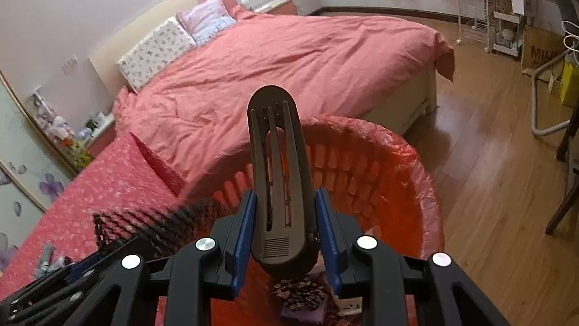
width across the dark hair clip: 1.1 inches
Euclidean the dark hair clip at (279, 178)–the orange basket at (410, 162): 4.7 inches
